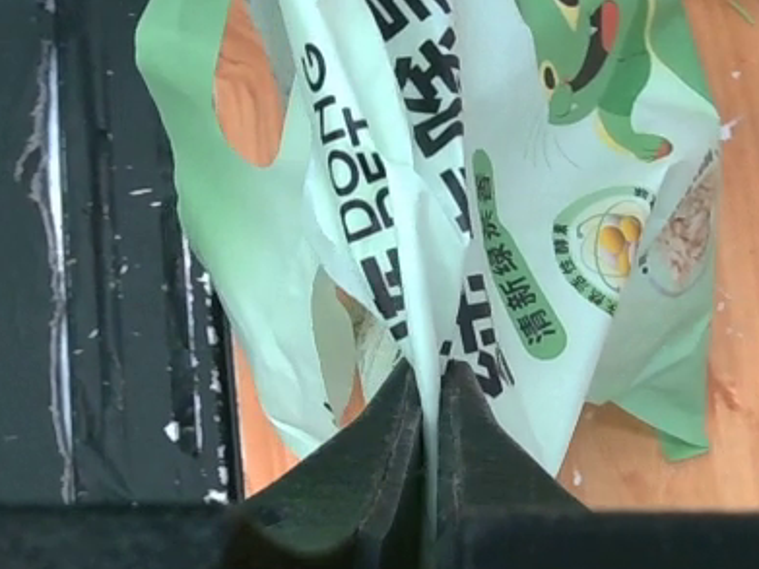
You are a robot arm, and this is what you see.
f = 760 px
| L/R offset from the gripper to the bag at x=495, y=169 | 13 mm to the right |
